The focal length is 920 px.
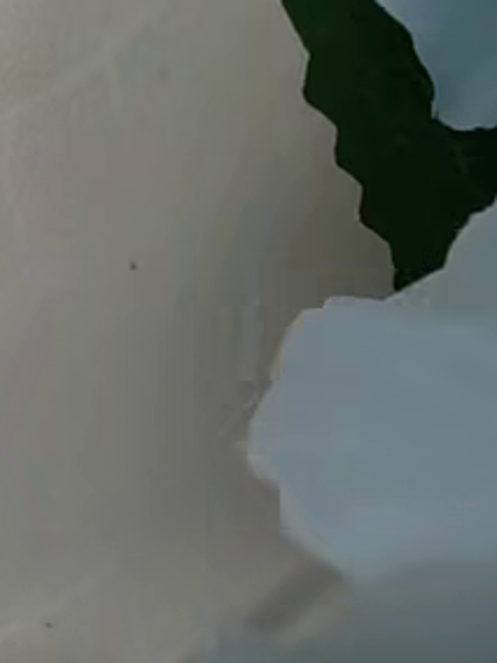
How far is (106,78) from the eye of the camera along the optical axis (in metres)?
0.098

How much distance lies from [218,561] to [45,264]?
43 mm

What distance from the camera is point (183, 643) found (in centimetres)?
11.7

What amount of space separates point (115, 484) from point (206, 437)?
12 mm

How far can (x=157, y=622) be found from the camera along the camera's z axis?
0.378ft

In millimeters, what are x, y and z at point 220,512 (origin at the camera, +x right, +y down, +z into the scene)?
(-4, 22, 113)

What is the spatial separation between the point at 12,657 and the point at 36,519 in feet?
0.061

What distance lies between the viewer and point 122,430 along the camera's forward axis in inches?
4.26

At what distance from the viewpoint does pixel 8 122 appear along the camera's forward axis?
0.097 m

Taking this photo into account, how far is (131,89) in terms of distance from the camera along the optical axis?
9.9cm

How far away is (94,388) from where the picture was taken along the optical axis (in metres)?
0.106

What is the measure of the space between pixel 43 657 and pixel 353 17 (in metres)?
0.084

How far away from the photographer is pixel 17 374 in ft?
0.340

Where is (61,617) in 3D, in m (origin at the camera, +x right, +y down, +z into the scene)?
(-0.023, 0.035, 0.112)

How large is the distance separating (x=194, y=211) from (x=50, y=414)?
0.029 metres

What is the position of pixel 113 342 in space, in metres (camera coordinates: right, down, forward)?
(-0.016, 0.001, 0.105)

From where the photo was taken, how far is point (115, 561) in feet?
0.368
